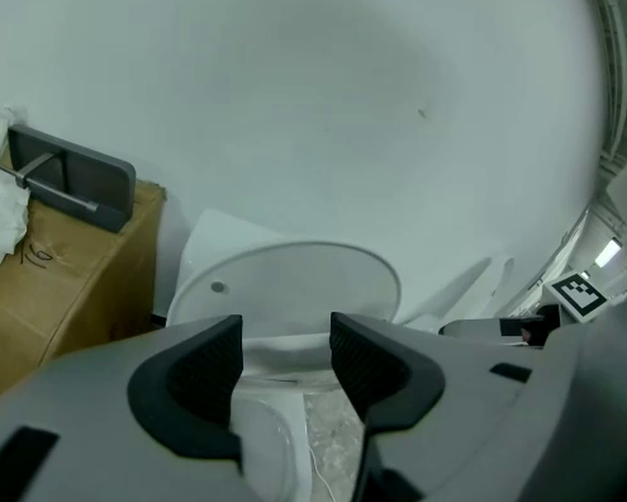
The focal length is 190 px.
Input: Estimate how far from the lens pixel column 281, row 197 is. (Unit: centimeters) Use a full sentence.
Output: From the lens, pixel column 281, row 197 is about 38.7 centimeters away.
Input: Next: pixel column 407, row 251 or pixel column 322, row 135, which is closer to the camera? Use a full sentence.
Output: Of pixel column 407, row 251 and pixel column 322, row 135, the one in front from the camera's view is pixel column 322, row 135.
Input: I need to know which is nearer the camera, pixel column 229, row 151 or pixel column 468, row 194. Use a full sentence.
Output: From the camera's viewpoint, the closer of pixel column 229, row 151 and pixel column 468, row 194 is pixel column 229, row 151.
